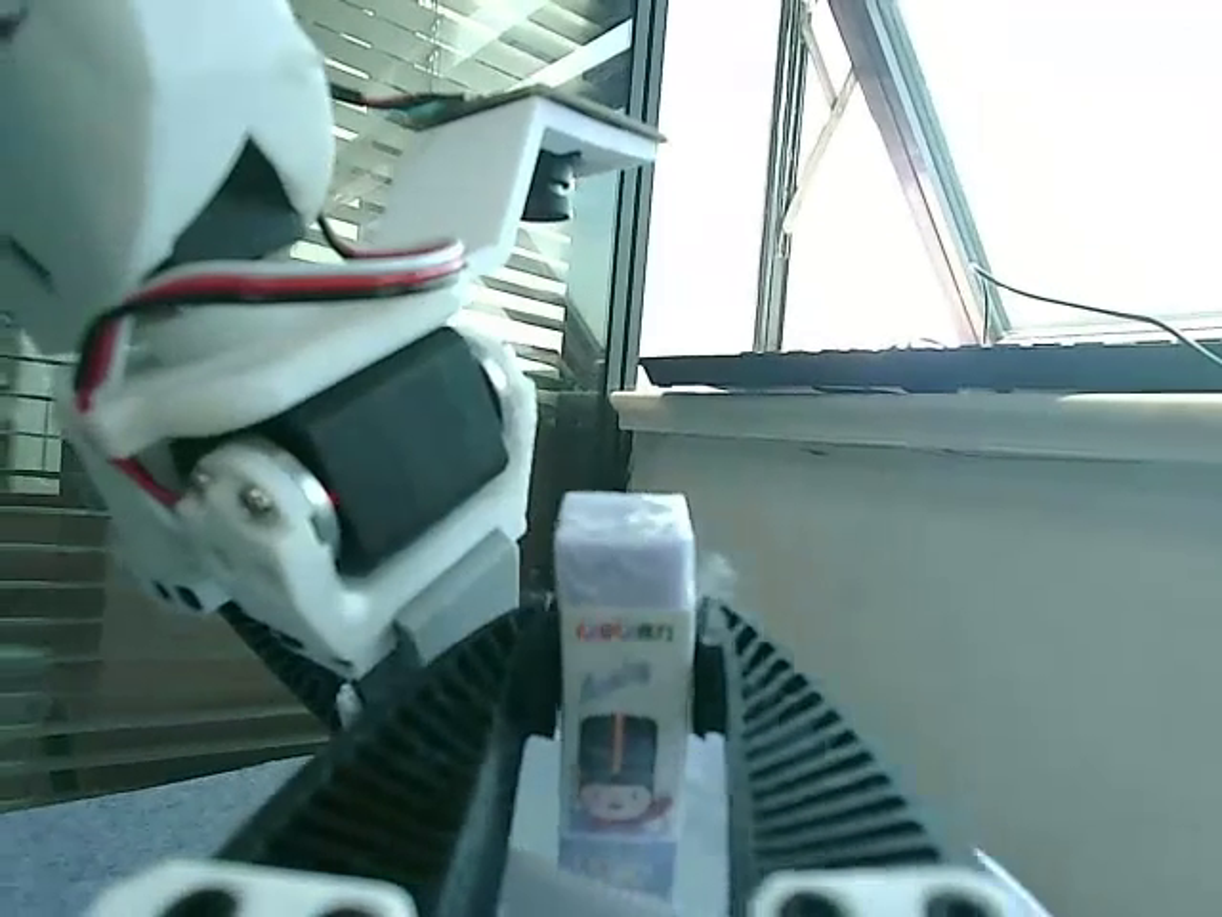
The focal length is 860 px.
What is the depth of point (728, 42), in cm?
92.0
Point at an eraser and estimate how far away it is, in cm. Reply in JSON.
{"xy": [621, 698], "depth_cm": 11.9}
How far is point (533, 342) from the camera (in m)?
0.826
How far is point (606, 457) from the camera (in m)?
0.824
